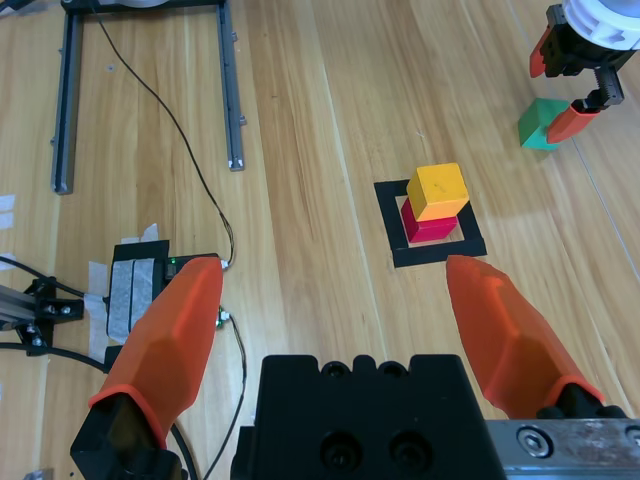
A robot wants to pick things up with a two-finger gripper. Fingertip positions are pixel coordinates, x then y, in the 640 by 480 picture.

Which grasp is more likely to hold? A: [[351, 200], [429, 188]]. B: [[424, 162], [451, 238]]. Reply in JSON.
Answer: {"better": "B", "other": "finger_hits_object"}

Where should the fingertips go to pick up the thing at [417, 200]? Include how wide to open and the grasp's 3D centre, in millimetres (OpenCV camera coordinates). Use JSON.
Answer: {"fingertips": [[390, 209], [475, 195]], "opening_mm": 88, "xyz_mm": [110, -45, 381]}

